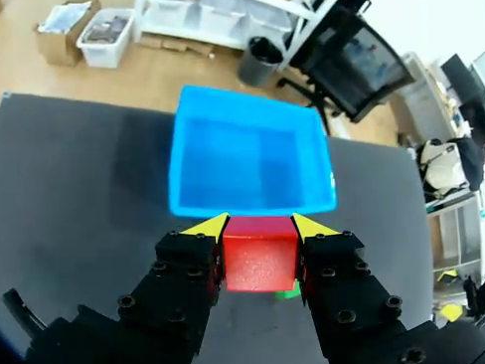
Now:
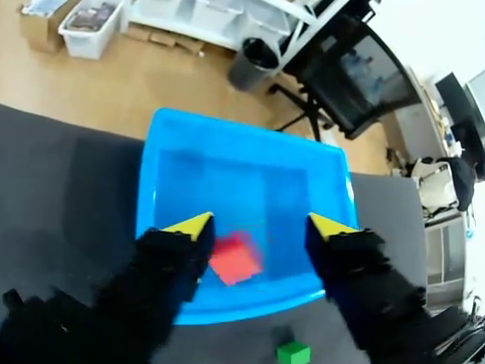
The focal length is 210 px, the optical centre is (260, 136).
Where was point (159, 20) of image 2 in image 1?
[169, 28]
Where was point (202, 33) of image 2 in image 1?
[210, 36]
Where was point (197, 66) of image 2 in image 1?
[208, 67]
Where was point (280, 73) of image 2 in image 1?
[287, 67]
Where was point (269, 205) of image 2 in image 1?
[267, 156]
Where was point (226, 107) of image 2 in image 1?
hidden
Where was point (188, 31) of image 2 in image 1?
[197, 36]
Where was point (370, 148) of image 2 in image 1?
[381, 134]
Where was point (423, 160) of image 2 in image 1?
[432, 142]
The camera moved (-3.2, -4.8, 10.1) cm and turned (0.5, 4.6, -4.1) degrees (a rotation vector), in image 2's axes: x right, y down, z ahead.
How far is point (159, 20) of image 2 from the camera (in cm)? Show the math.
In image 1: (169, 28)
Lens distortion: too large to triangulate
Depth by eye ≈ 100.0 cm
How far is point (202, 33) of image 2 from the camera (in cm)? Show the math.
In image 1: (210, 36)
Lens distortion: too large to triangulate
Depth by eye ≈ 113.1 cm
